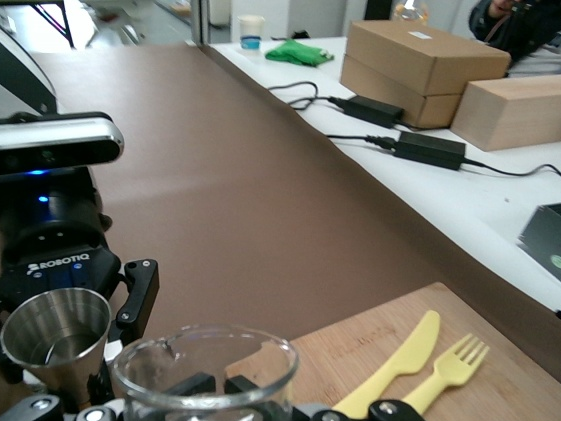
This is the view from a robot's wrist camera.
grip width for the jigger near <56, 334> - 5 centimetres.
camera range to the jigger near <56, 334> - 20 centimetres.
